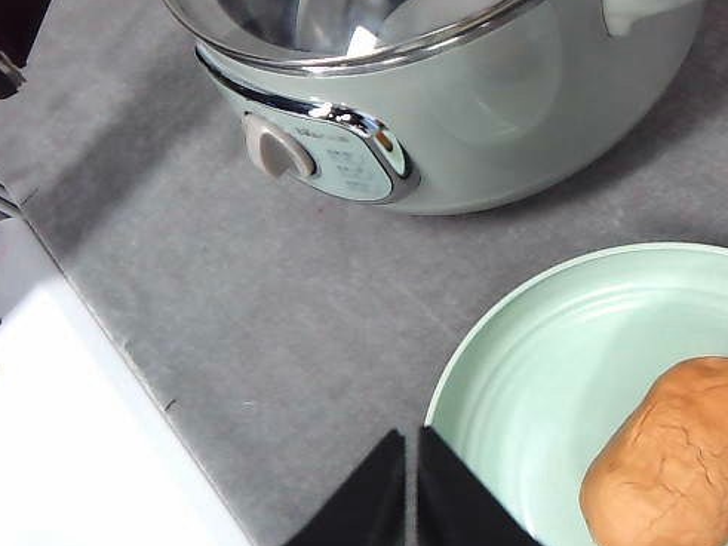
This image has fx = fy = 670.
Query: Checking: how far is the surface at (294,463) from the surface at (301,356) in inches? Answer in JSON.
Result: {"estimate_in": 2.2}
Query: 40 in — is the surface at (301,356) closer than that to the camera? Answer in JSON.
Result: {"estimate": true}
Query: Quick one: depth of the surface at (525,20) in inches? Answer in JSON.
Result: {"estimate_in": 9.2}
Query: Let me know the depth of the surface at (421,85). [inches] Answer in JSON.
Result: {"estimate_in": 9.9}
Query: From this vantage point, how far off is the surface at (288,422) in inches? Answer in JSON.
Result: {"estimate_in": 14.0}
